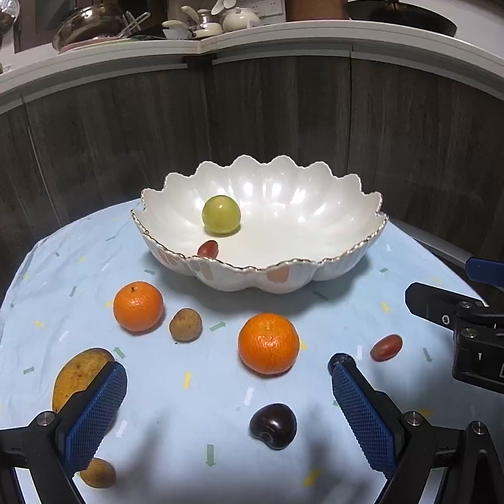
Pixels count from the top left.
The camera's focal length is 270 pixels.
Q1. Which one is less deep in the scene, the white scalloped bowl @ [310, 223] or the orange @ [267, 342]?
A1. orange

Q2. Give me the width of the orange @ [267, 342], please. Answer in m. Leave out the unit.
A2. 0.043

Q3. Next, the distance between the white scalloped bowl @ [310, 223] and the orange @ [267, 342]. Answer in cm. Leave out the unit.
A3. 21.8

